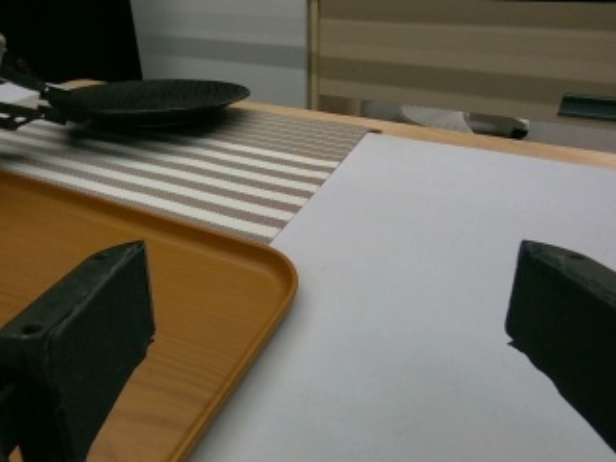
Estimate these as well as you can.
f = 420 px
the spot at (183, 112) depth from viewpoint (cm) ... 42.5
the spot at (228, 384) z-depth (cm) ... 16.9
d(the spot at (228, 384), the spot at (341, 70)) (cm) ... 144.0
